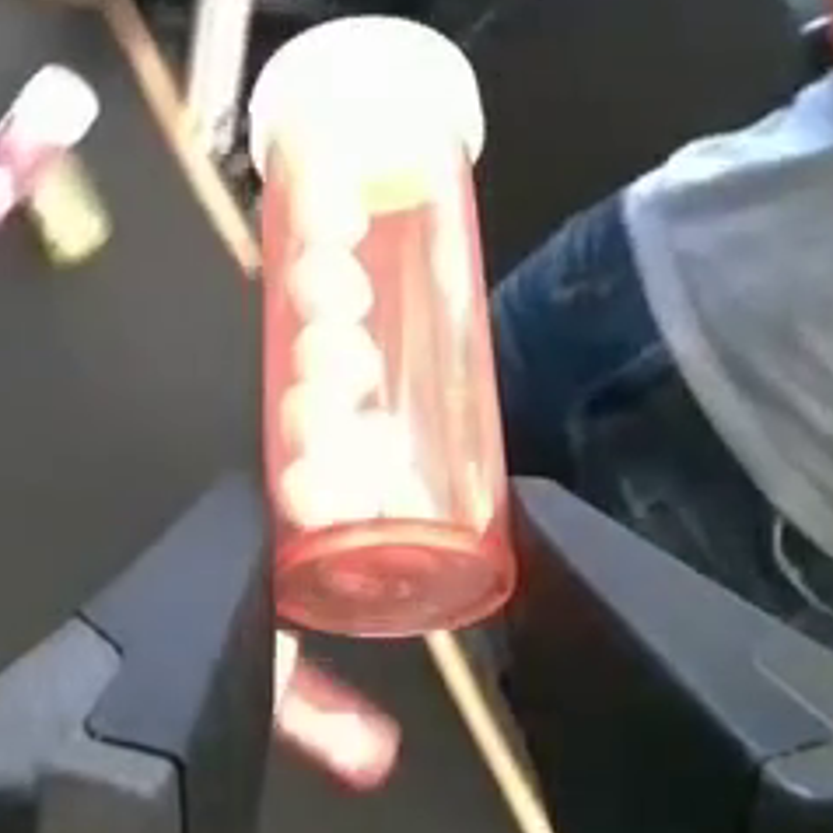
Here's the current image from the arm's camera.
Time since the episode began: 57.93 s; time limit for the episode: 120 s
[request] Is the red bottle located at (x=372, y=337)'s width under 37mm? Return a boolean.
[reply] True
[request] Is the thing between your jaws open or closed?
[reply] Closed, with its lid on
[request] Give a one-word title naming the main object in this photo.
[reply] Bottle
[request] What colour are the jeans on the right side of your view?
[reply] The jeans are blue.
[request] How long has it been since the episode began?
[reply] 57.93 s
